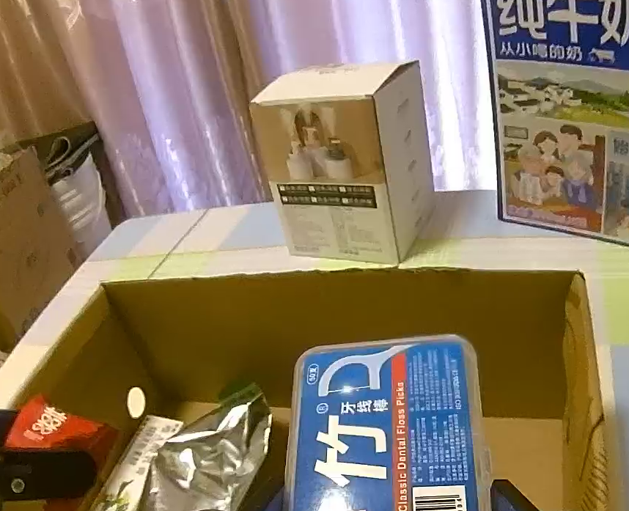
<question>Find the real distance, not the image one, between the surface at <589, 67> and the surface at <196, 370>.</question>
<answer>About 42.4cm</answer>
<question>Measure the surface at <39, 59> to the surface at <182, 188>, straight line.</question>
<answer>About 70.3cm</answer>
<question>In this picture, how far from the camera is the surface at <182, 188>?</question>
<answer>About 168.6cm</answer>
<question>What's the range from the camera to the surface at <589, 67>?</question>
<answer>About 43.0cm</answer>
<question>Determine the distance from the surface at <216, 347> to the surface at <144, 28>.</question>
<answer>About 133.7cm</answer>
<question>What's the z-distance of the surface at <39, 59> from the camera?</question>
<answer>About 159.6cm</answer>
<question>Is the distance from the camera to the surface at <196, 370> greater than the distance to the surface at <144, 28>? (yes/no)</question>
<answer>No</answer>
